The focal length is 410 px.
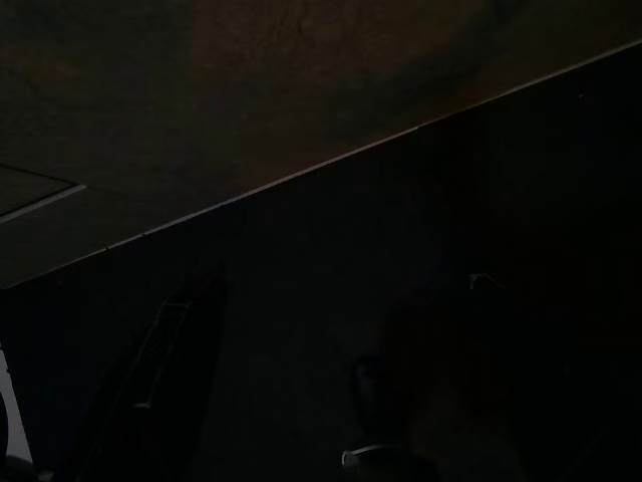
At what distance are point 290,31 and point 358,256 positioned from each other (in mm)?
454

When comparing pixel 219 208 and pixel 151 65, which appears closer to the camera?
pixel 151 65

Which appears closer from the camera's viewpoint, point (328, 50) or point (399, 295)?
point (328, 50)

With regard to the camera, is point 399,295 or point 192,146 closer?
point 192,146

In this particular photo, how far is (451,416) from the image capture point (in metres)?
0.647

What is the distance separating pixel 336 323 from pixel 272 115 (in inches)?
15.65

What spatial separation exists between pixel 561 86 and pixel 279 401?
69.2 cm

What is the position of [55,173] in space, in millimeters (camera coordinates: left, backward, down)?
(231, -354, -56)

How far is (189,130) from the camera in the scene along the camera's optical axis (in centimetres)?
36.4

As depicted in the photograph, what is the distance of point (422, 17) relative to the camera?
1.030ft

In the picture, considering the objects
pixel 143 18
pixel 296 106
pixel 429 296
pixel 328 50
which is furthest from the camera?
pixel 429 296

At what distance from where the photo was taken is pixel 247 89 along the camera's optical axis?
0.330 meters

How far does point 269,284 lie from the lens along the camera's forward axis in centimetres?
70.4

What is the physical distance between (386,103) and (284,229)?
0.294 meters

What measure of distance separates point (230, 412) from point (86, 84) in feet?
1.975

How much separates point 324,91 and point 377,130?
0.204 metres

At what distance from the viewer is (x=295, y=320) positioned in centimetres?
69.7

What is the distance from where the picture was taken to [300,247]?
2.289 feet

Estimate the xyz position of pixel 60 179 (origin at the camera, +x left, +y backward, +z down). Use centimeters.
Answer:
(24.0, -37.5, -5.4)

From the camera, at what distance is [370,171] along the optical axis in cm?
67.8

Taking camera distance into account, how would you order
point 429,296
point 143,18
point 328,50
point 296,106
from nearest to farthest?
point 143,18
point 328,50
point 296,106
point 429,296

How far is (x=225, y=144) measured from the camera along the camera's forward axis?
43.2cm

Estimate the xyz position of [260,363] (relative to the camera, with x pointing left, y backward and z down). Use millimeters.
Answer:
(105, -702, 214)
